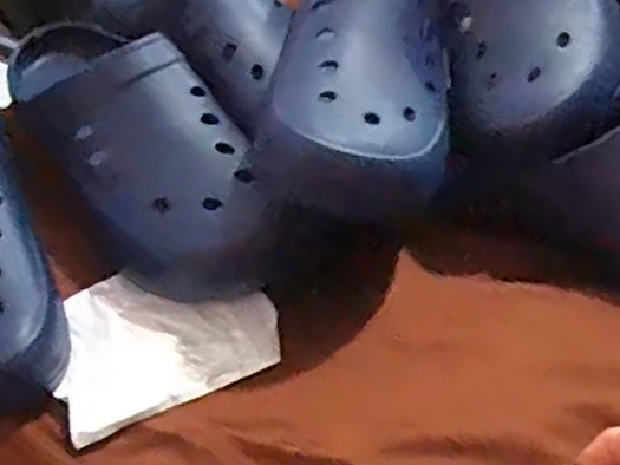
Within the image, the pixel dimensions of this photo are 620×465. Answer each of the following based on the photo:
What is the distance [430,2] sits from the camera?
1.705ft

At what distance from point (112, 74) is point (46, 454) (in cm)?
24.3

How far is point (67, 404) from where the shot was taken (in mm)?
461

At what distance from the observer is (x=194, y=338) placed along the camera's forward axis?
501 millimetres

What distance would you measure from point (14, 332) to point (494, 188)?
29.9 cm

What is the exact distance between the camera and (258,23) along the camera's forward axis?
591mm

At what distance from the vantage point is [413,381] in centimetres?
48.3

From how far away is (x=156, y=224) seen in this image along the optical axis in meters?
0.511

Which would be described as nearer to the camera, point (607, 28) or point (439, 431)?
point (439, 431)

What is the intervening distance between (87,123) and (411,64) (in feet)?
0.704

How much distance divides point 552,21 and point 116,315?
1.088 feet

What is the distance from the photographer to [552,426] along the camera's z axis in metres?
0.453

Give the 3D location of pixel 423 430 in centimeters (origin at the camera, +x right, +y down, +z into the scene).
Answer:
(6.6, 11.6, 46.3)

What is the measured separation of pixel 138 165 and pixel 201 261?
0.237ft

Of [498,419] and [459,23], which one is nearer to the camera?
[498,419]

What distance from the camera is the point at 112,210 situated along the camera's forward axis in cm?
53.1

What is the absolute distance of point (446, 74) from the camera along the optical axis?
0.505m

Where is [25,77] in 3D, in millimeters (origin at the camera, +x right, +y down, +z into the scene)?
(-228, -123, 650)

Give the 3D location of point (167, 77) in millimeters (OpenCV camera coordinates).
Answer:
(-93, -100, 532)

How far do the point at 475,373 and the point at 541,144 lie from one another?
143mm

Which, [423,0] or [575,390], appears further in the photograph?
[423,0]
